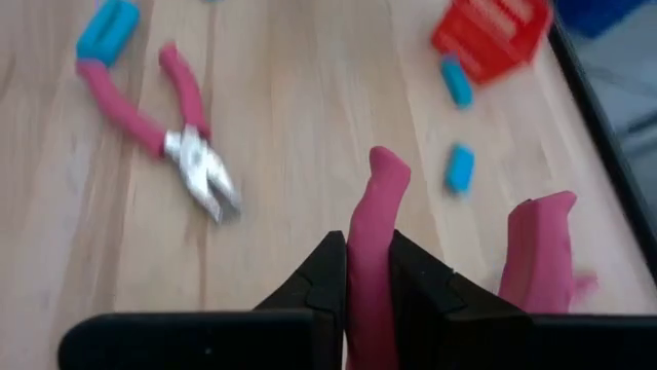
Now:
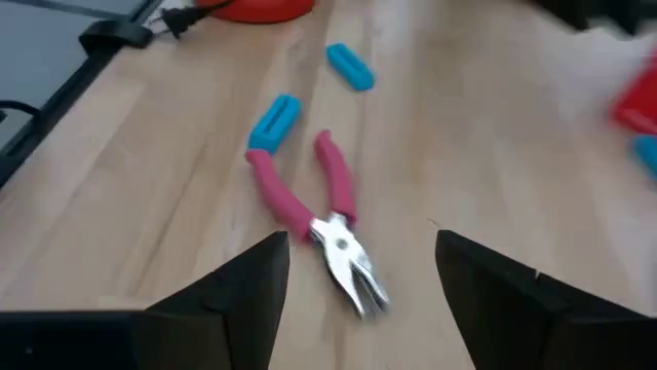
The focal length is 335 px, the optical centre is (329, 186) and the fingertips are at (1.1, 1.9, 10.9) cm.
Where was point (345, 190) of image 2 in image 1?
[197, 105]
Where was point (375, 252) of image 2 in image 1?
[230, 162]
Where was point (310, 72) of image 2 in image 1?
out of view
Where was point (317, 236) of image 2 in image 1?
[171, 151]
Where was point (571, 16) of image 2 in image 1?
out of view
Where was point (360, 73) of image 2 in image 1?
out of view
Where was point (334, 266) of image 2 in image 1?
[188, 179]
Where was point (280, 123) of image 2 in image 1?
[115, 32]
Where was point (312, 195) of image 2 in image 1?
[162, 112]
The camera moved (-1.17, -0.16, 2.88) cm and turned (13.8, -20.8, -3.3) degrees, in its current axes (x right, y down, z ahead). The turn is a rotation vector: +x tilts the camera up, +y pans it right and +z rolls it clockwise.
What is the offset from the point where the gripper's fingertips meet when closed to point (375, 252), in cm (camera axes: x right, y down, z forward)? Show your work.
Match in image 1: (230, 162)
Lens distortion: small
Without the rotation = (230, 162) rotated by (-13.8, 20.8, 3.3) degrees = (354, 241)
Shift in x = 354 - 375 = -21 px
Pixels from centre = 354 - 329 = 25 px
Depth = (focal length × move right - pixels from centre × move ahead) / shift = (335 × (-1.17) - 25 × 2.88) / (-21) = (-391.95 - 72) / (-21) = -463.95 / (-21) = 22.1 cm
Right of the camera = (x - centre x) × depth / focal length = (375 - 329) × 22.1 / 335 = 3.0 cm
Down from the camera = (y - centre y) × depth / focal length = (252 - 186) × 22.1 / 335 = 4.4 cm
From the fingertips = (right, down, depth) - fingertips = (3.0, 4.4, 22.1) - (1.1, 1.9, 10.9) = (1.9, 2.5, 11.2) cm
If I closed now, would that point be between the fingertips? no
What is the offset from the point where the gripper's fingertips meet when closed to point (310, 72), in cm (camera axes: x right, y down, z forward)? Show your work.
Match in image 1: out of view, so can't triangulate
Depth ≈ 31.2 cm
Right of the camera = (x - centre x) × depth / focal length = (310 - 329) × 31.2 / 335 = -1.8 cm
Down from the camera = (y - centre y) × depth / focal length = (72 - 186) × 31.2 / 335 = -10.6 cm
From the fingertips = (right, down, depth) - fingertips = (-1.8, -10.6, 31.2) - (1.1, 1.9, 10.9) = (-2.9, -12.5, 20.3) cm
If I closed now, would that point be between the fingertips? no
